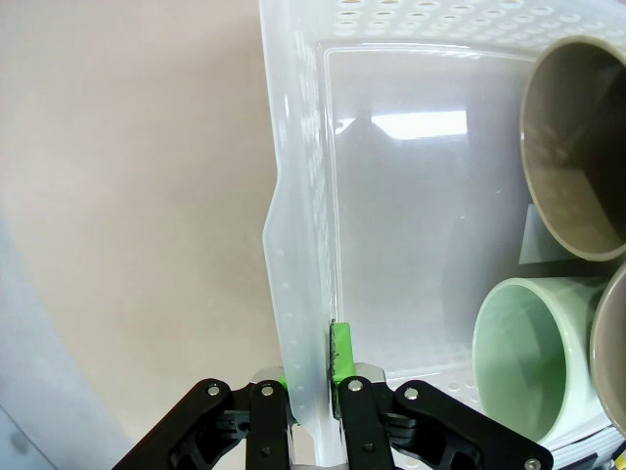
Operator: Taking 400 millimeters as the threshold, is the spot at (x=172, y=20) beyond it from the camera? True or false?
Robot: false
Operator: Report the depth value at the spot at (x=518, y=100).
Robot: The camera sees the spot at (x=518, y=100) at a depth of 172 millimeters.
Operator: Give the depth of the spot at (x=302, y=257) relative to the camera.
Robot: The distance between the camera and the spot at (x=302, y=257) comes out to 101 millimeters.
